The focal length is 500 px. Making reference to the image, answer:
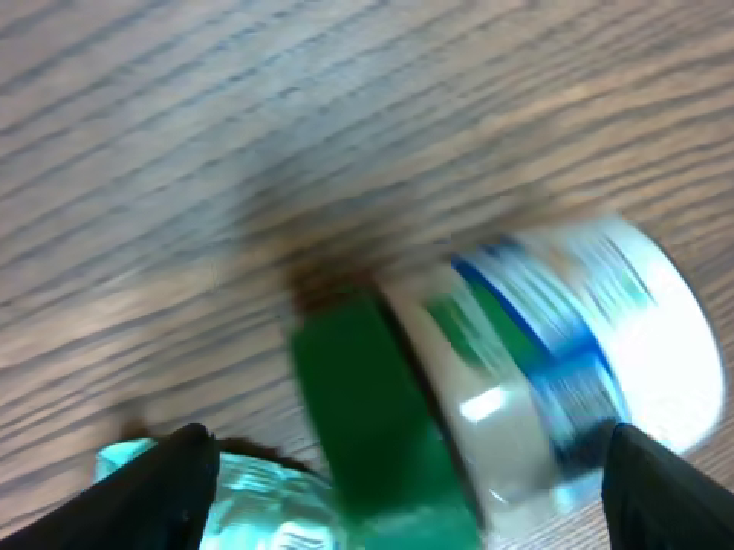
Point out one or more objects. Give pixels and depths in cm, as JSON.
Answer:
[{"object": "teal packet", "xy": [257, 497], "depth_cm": 14.7}, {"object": "green lid", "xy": [370, 428], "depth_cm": 9.8}, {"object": "jar", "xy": [555, 367], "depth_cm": 9.6}]

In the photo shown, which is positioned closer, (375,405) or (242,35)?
(375,405)

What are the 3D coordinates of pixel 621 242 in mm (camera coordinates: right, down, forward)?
(60, -8, 113)

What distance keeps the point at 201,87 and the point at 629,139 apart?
0.431 ft

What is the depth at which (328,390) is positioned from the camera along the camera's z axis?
10.5cm

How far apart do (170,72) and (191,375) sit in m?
0.085

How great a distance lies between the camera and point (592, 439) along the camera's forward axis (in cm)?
9.5

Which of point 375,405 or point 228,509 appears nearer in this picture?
point 375,405

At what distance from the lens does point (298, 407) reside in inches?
6.12

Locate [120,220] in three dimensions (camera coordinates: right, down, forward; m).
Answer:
(-0.067, -0.015, 0.141)

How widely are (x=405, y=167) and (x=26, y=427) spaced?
0.131 m

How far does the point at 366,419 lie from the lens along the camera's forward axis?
0.099 meters

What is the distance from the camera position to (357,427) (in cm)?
9.9

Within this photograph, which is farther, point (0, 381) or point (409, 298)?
point (0, 381)

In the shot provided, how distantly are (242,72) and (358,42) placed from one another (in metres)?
0.033

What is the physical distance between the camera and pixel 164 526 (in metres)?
0.080

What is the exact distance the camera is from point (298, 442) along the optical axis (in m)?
0.157

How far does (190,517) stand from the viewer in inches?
3.45
